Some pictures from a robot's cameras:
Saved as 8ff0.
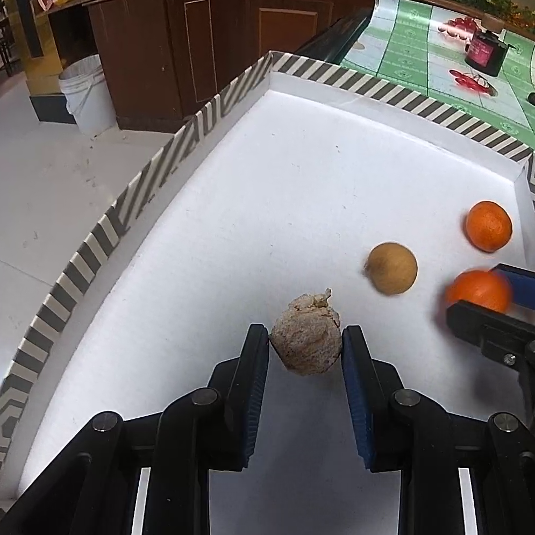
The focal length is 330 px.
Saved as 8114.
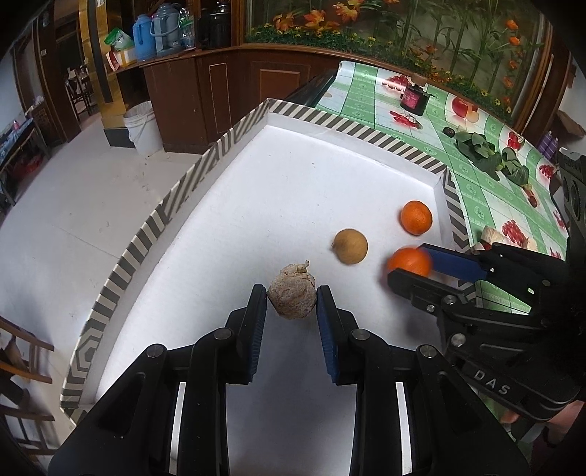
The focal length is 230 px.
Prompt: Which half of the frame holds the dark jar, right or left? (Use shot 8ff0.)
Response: right

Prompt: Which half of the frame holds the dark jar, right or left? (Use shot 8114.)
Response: right

